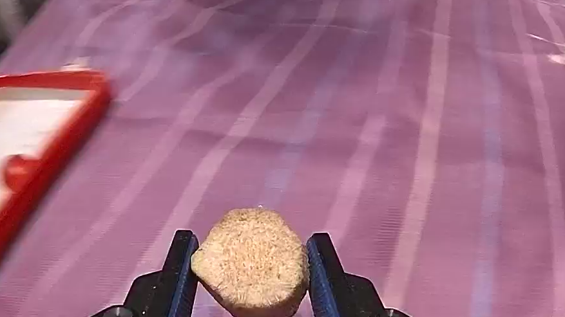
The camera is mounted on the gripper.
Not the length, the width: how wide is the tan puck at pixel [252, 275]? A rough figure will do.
About 3 centimeters, judging by the image.
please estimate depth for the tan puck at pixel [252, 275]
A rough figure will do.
I'd say 10 centimeters.
